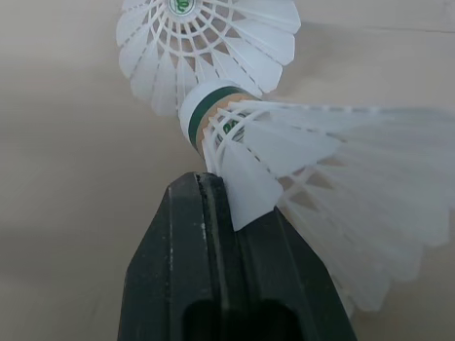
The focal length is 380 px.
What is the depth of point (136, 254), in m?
0.064
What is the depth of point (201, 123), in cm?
11.5
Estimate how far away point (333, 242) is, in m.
0.087
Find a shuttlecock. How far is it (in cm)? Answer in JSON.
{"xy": [209, 11], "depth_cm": 14.9}
